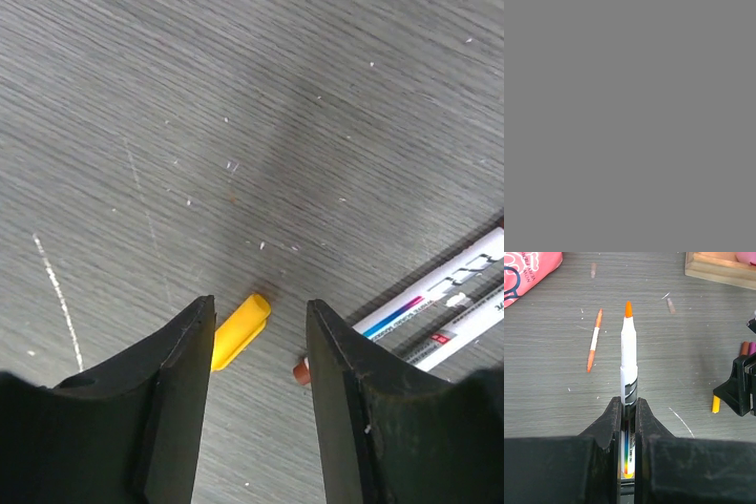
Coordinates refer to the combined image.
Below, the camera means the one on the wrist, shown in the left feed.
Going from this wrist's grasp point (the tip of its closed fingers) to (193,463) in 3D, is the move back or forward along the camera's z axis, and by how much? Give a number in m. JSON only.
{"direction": "back", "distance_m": 0.037}

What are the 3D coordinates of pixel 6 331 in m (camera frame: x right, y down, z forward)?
(-0.119, 0.038, 0.202)

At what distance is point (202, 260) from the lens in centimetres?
17.5

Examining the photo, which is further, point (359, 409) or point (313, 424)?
point (313, 424)

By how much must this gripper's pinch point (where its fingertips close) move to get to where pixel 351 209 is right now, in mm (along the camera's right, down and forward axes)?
(36, -36, 10)

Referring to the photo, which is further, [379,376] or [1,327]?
[1,327]

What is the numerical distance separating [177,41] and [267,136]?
0.05 metres

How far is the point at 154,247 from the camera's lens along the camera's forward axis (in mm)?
177

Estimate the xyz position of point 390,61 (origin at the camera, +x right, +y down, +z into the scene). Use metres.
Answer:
(0.049, -0.067, 0.143)

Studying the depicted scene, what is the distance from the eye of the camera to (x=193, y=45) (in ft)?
0.50

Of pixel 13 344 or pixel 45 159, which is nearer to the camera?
pixel 45 159

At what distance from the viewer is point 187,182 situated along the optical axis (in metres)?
0.17

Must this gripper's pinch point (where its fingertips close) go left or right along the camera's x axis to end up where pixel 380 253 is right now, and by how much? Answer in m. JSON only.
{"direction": "right", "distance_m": 0.048}

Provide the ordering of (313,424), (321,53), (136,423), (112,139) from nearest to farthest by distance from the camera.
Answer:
(136,423), (321,53), (112,139), (313,424)

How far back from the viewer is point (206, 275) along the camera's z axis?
0.18 m

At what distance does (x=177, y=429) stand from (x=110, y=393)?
1.35 inches

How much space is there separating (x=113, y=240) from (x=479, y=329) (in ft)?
0.50

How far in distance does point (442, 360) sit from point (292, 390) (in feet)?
0.22

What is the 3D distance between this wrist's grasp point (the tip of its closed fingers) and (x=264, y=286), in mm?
26

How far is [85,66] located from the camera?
0.527 feet

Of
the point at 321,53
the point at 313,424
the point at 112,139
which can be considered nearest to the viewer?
the point at 321,53

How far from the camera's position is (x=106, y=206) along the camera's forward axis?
0.17m

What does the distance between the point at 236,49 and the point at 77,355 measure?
154 millimetres

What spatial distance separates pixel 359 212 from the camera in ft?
0.52

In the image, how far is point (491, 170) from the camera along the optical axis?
0.15 meters

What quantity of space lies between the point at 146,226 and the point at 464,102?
13.1 cm

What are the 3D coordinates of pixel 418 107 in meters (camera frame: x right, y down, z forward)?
(0.060, -0.052, 0.146)
